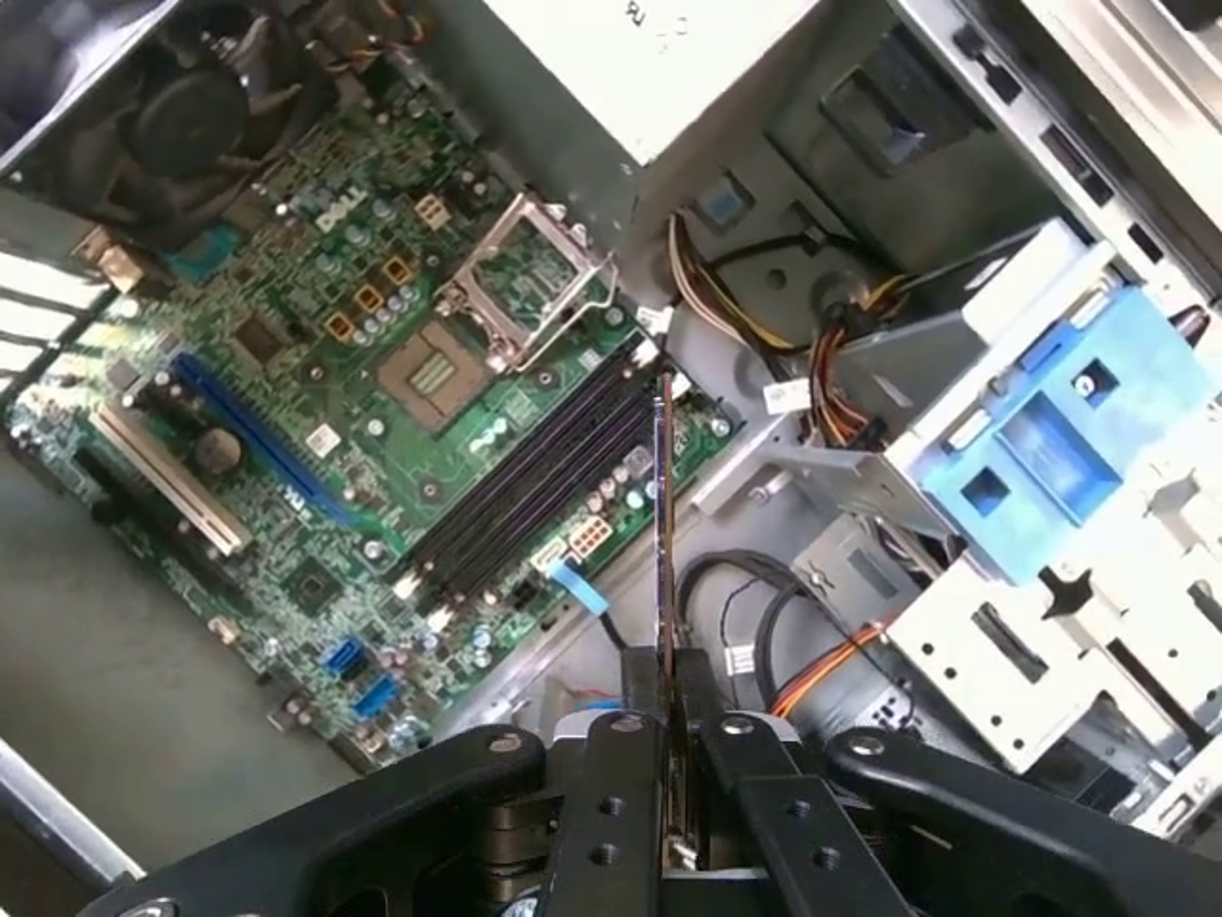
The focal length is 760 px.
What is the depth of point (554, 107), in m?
0.234
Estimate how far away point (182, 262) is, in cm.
33.5
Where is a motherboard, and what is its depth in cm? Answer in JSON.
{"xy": [367, 434], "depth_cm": 35.3}
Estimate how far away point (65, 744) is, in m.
0.248
